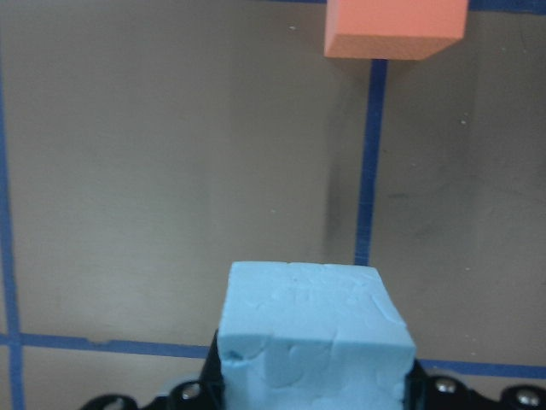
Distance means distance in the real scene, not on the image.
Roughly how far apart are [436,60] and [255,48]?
0.111m

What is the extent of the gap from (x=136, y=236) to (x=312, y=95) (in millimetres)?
149

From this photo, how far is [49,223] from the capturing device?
0.269 m

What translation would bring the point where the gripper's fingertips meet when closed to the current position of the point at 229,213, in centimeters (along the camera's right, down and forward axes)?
(-4.2, -5.2, 10.4)

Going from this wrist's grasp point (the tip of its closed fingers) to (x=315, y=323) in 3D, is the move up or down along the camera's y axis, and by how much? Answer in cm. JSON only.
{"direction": "up", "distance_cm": 1.9}

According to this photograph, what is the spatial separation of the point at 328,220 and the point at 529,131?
0.450ft

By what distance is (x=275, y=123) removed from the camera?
252 millimetres

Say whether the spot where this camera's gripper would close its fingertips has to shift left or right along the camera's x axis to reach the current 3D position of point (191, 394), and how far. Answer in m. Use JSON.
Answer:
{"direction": "left", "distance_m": 0.034}

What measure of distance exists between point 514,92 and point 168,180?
0.225 meters

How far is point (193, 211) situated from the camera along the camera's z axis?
26.5 centimetres

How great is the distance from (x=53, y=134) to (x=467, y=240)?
0.920 feet

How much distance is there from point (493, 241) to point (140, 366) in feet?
0.854

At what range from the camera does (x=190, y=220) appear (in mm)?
266

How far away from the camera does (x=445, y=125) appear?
0.817ft

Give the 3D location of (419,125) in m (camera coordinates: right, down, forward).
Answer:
(0.091, -0.050, 0.250)

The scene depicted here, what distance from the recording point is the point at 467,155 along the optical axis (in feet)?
0.827

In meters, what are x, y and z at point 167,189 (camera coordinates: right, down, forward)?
(-0.071, -0.010, 0.262)

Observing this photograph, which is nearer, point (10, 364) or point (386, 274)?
point (386, 274)

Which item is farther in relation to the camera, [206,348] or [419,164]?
[206,348]

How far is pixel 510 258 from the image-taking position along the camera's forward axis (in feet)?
0.864

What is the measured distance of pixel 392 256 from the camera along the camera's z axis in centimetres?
26.6

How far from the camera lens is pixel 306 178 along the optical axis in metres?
0.258

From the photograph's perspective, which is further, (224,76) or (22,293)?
(22,293)

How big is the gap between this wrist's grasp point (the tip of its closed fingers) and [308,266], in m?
0.033

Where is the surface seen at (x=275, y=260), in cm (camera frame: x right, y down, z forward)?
(0.0, 3.8, 26.9)
